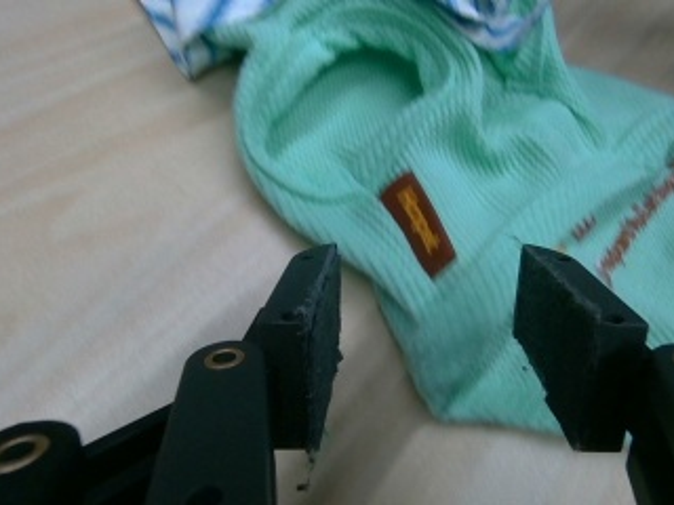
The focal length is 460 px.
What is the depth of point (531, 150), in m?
0.157
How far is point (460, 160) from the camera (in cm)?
15.1
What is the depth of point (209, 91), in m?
0.159
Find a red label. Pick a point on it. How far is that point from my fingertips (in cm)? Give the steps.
Where the fingertips would meet: at (428, 283), depth ≈ 11.4 cm
Red label: at (418, 224), depth ≈ 13.5 cm
Ahead = object depth - fingertip depth = 13.5 - 11.4 = 2.1 cm
Right of the fingertips ≈ -0.1 cm
Down from the fingertips ≈ -1.6 cm
Distance = √(ahead² + right² + down²) = √(2.1² + (-0.1)² + (-1.6)²) = 2.6 cm
